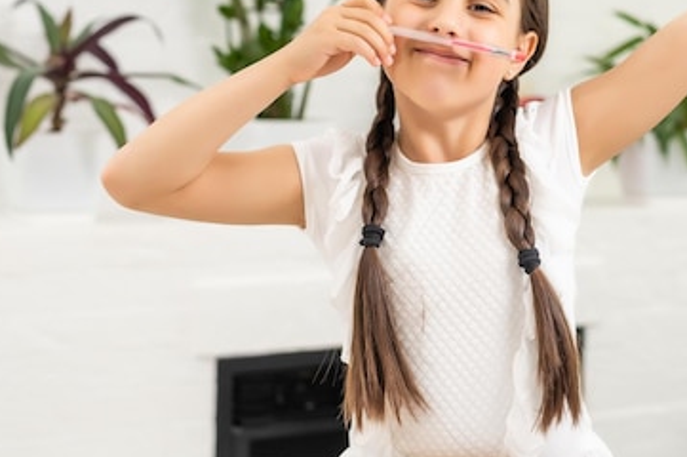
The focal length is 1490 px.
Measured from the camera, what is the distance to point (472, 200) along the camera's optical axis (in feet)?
5.31

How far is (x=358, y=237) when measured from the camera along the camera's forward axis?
1654 mm

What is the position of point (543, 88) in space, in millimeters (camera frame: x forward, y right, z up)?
(3382, 456, 319)

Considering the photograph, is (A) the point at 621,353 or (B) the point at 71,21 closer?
(B) the point at 71,21

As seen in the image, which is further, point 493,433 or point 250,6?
point 250,6

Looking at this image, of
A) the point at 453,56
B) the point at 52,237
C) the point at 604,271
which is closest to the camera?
the point at 453,56

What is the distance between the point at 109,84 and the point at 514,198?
1461 millimetres

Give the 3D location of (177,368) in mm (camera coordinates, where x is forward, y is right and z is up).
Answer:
(2738, -303, -256)

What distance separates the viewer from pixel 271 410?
2.92 m

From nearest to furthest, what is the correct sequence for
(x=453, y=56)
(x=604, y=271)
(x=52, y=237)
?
(x=453, y=56)
(x=52, y=237)
(x=604, y=271)

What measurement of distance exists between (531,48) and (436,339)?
37 cm

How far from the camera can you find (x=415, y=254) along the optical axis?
1598mm

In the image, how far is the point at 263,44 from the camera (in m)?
2.91

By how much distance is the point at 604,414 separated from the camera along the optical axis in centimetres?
325

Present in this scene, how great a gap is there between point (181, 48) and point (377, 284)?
61.3 inches

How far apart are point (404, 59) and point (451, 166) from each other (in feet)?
0.47

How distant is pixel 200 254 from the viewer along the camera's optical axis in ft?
8.99

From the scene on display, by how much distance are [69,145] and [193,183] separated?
43.9 inches

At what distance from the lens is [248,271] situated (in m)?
2.80

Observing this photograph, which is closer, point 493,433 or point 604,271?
point 493,433

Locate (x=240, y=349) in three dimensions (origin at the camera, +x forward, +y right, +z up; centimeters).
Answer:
(279, -19, -23)

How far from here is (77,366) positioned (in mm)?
2640

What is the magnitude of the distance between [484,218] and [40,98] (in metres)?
1.24
